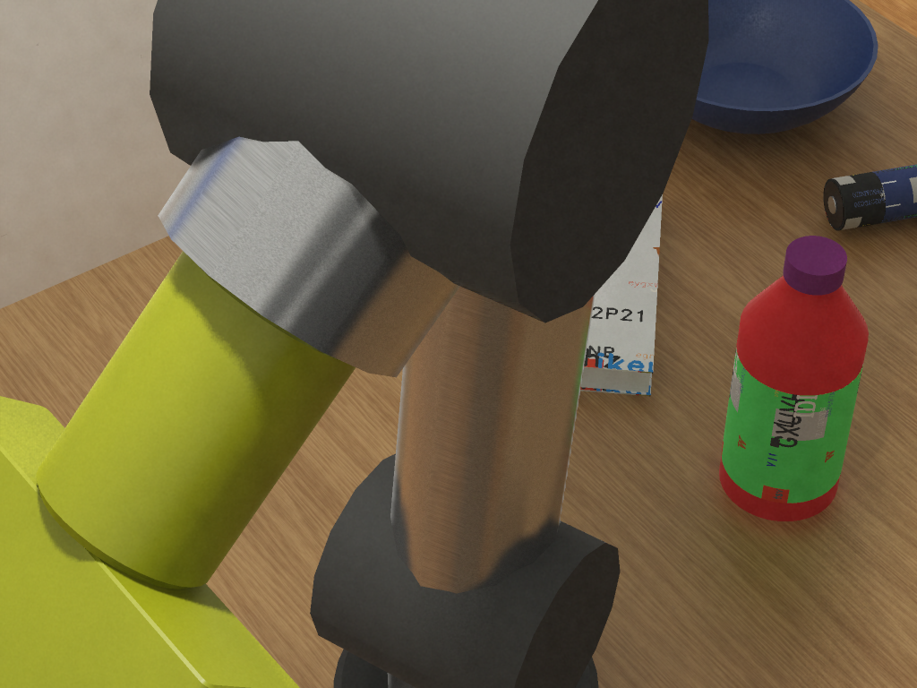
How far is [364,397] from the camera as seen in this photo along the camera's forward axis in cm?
110.1

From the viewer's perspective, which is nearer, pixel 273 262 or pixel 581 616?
pixel 273 262

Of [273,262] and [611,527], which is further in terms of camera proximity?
[611,527]

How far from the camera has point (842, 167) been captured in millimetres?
1255

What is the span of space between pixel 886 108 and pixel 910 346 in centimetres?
23.5

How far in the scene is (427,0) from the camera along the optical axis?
1.421 feet

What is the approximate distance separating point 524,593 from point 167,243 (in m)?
0.472

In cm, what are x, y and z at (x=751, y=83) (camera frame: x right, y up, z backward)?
(20.2, 17.9, -131.5)

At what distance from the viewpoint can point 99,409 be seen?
48.5 cm

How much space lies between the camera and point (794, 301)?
3.120 feet

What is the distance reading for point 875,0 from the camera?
3.072 metres

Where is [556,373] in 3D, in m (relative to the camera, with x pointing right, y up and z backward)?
(0.039, -0.012, -0.758)

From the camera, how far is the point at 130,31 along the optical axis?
1.336m

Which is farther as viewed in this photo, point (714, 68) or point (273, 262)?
point (714, 68)

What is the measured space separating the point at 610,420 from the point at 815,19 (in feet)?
1.288

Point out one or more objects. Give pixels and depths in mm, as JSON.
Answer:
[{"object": "bottle", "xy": [793, 387], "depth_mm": 964}, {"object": "bowl", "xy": [781, 63], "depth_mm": 1330}]

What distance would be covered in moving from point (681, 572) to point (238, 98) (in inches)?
23.71

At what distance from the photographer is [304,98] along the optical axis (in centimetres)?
44.8
